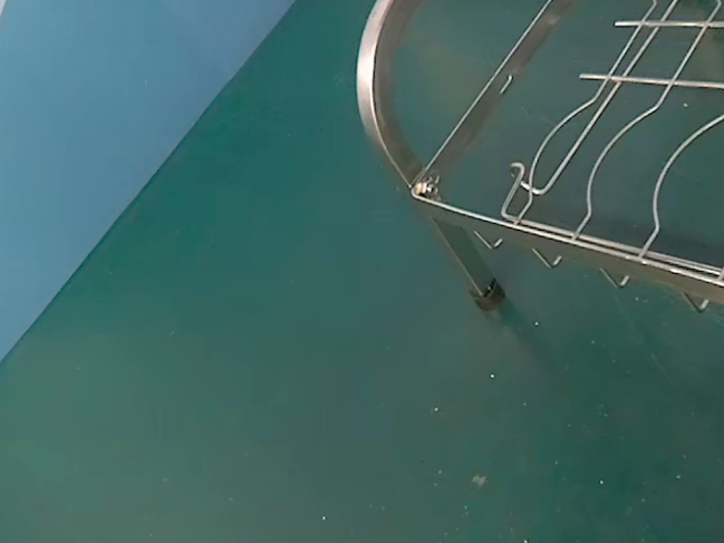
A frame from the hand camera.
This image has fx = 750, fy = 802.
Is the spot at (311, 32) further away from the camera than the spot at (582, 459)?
yep
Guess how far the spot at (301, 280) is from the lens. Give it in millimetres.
503
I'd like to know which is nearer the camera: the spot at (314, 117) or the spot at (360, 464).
spot at (360, 464)
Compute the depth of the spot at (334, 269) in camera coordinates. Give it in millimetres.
489
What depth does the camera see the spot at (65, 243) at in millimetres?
722
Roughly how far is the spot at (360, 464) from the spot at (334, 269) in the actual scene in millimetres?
143
